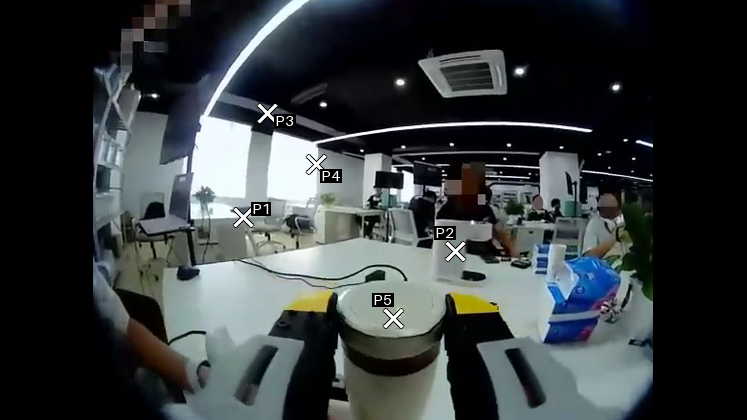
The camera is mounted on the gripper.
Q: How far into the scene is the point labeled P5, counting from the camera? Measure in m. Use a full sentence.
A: The point labeled P5 is at a depth of 0.08 m.
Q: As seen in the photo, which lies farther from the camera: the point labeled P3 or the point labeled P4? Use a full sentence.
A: Between the point labeled P3 and the point labeled P4, the greater distance from the camera belongs to the point labeled P4.
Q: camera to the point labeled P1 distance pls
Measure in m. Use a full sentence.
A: The scene depth at the point labeled P1 is 2.01 m.
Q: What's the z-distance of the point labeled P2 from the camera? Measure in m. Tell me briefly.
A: The point labeled P2 sits 0.63 m from the camera.
